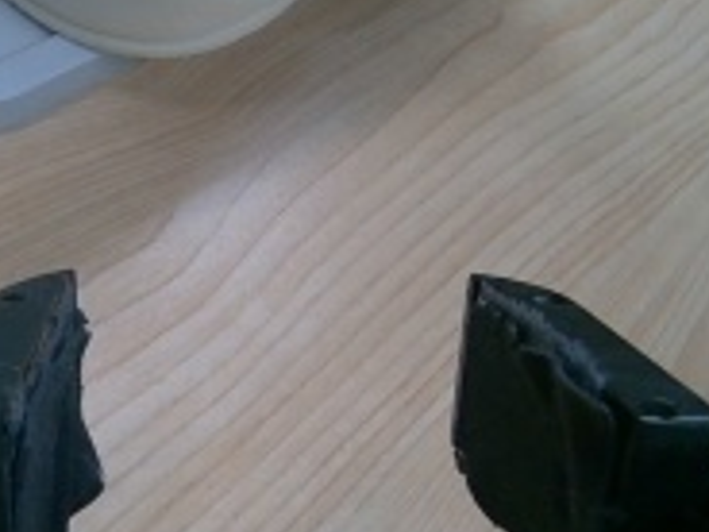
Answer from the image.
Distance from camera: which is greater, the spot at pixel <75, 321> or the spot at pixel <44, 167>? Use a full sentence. When the spot at pixel <75, 321> and the spot at pixel <44, 167> are compared by camera distance, the farther is the spot at pixel <44, 167>.
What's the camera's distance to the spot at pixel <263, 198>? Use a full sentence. The spot at pixel <263, 198> sits 21.3 centimeters from the camera.
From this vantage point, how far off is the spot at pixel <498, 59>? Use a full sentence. The range from the camera to the spot at pixel <498, 59> is 29.1 centimeters.
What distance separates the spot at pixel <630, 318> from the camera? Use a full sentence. Relative to the camera, the spot at pixel <630, 318> sits at a depth of 27.2 centimeters.
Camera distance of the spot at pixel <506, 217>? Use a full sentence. Measured from the camera, the spot at pixel <506, 217> is 26.0 centimeters away.
